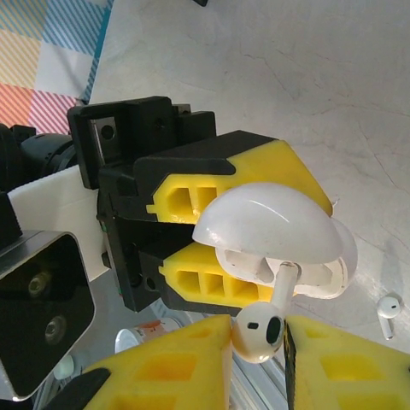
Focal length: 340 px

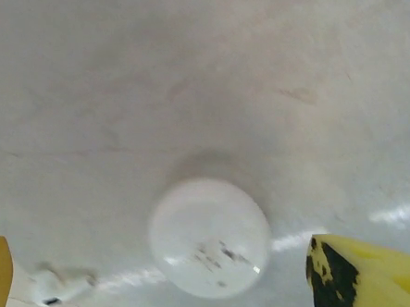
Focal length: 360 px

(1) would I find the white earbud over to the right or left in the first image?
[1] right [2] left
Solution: [1] right
